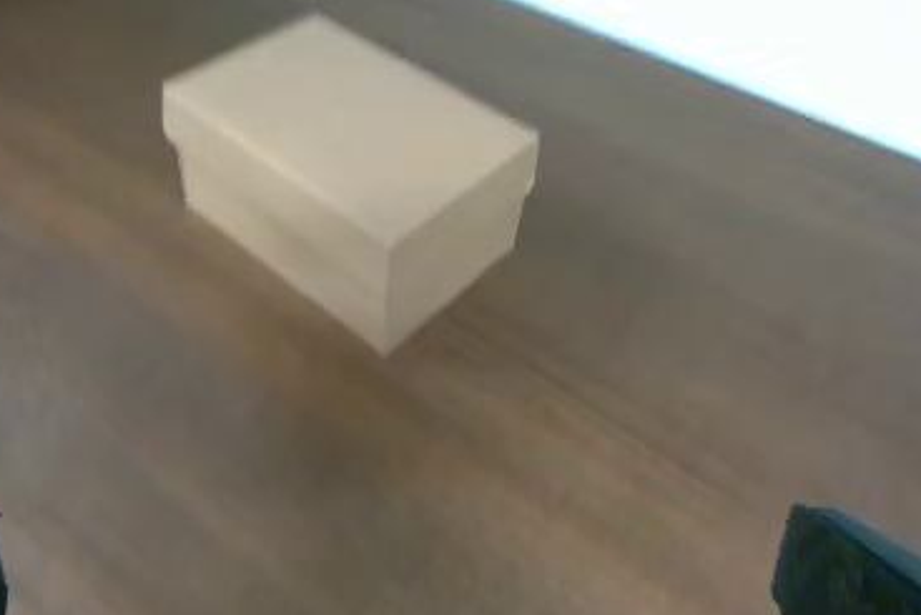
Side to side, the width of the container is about 22.3 cm.
